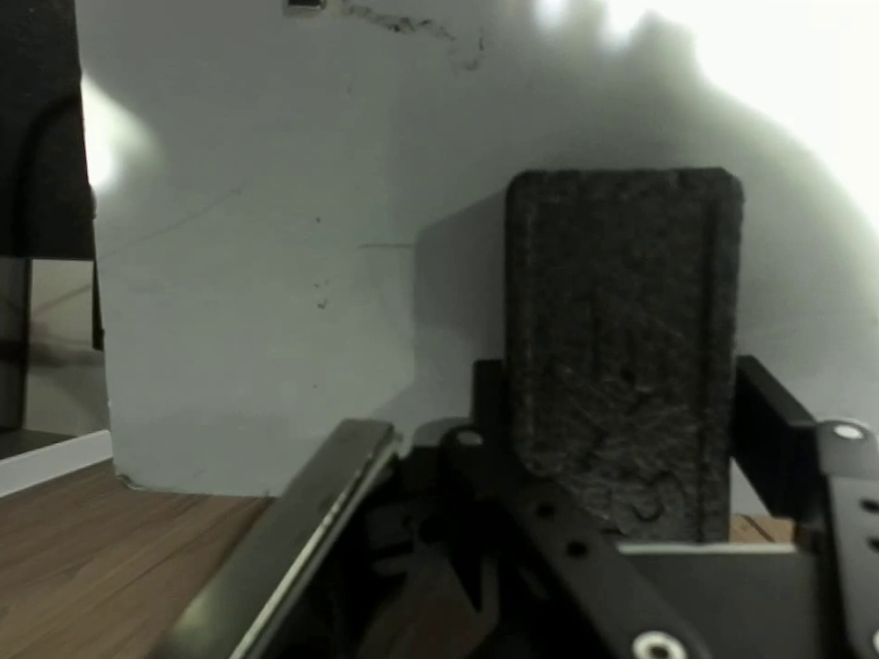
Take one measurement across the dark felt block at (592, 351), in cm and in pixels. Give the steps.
True size ≈ 5.1 cm
Edges: (505, 348), (734, 356)
Apparent size = √((734 - 505)² + (356 - 348)²) = 229 px
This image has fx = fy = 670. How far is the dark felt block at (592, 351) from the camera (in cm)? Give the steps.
Distance = focal length × true size / apparent size = 670 × 5.1 / 229 = 14.9 cm
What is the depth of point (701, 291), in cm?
14.6
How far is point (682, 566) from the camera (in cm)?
9.4
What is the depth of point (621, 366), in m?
0.15
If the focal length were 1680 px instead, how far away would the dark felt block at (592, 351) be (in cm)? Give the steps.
Distance = focal length × true size / apparent size = 1680 × 5.1 / 229 = 37.4 cm
